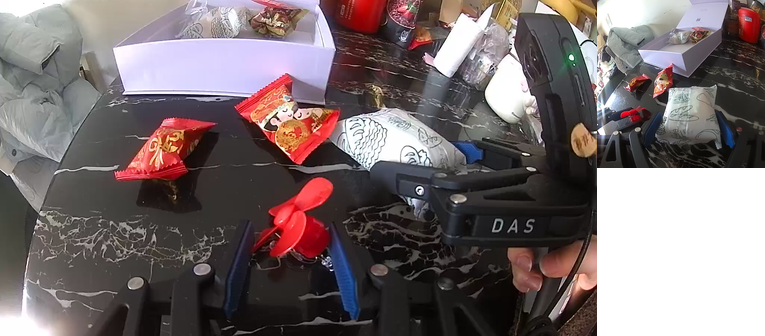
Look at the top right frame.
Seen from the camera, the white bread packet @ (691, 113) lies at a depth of 0.087 m.
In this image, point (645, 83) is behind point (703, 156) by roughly 0.137 m.
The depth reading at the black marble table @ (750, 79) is 0.135 m.
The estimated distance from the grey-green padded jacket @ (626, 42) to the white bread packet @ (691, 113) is 0.884 m.
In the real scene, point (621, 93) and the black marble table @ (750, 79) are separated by 0.365 m, point to point.
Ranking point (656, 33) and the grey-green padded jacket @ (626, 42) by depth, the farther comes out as point (656, 33).
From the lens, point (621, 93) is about 0.229 m away.
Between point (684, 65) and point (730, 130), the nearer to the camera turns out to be point (730, 130).
